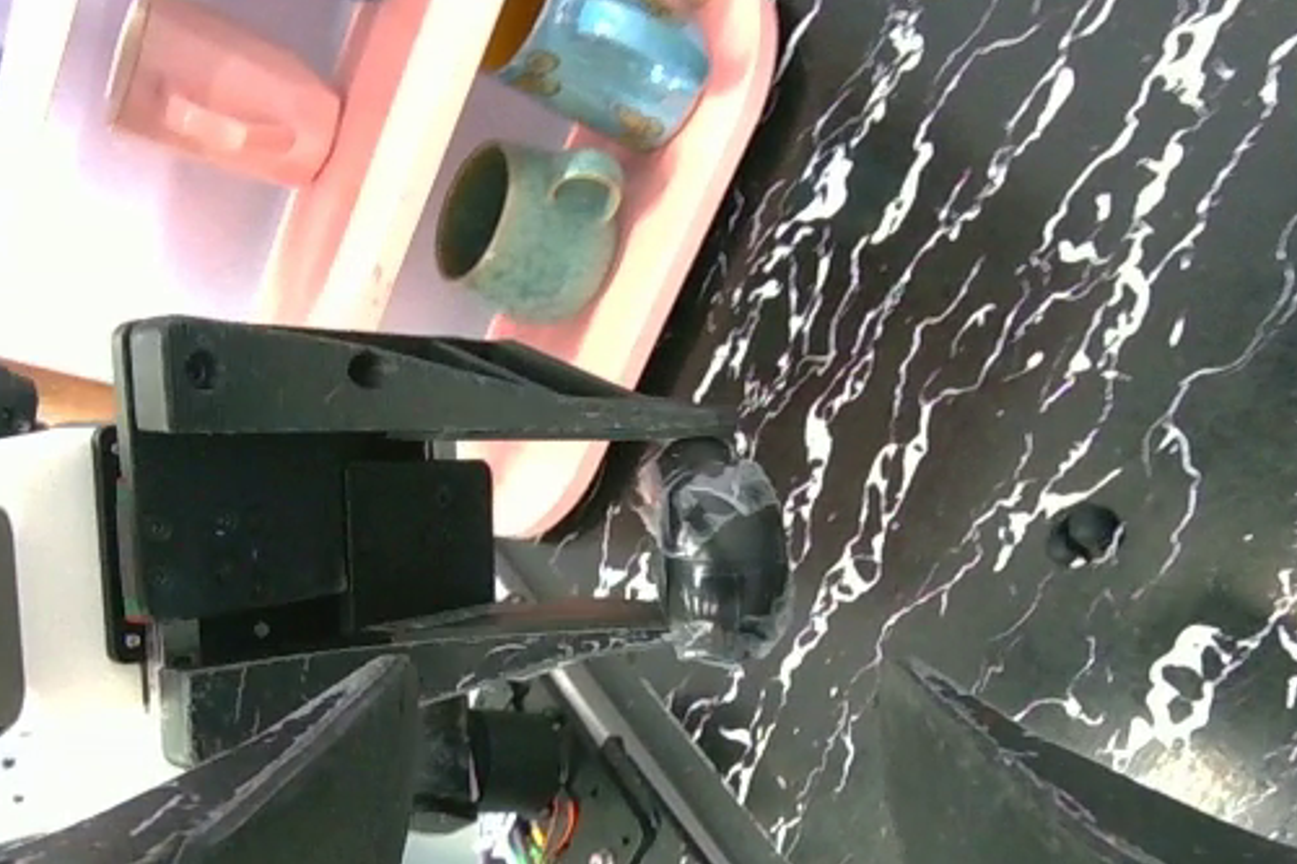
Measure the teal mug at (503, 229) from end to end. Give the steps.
True size ≈ 11.5 cm
Edge pixels: (439, 224), (615, 240)
Apparent size = sqrt((615 - 439)^2 + (240 - 224)^2) = 177 px
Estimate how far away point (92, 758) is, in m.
0.49
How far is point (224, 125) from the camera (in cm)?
53.5
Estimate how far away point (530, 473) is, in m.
0.68
